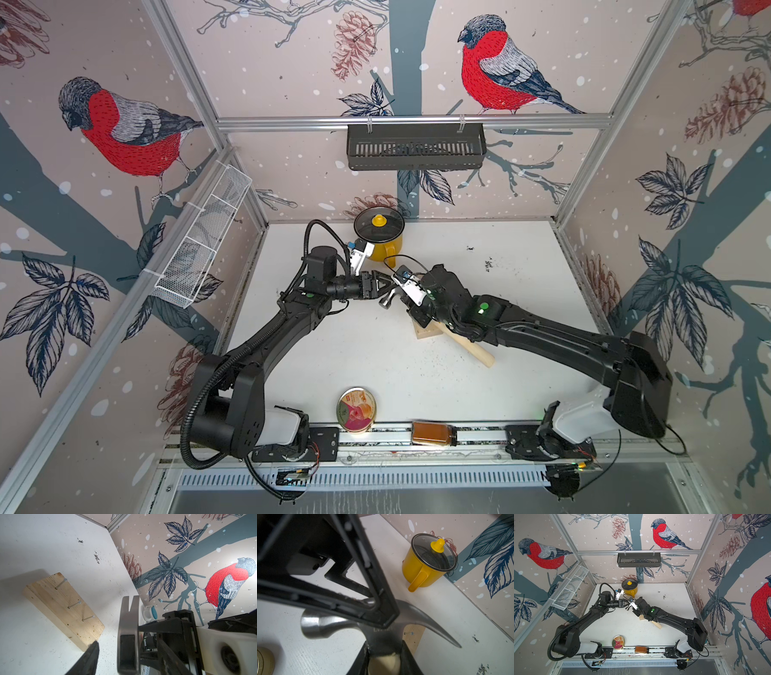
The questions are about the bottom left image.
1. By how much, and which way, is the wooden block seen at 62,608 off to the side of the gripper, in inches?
left: 6.2 in
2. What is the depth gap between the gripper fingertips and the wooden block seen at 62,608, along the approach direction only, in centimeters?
11.7 cm
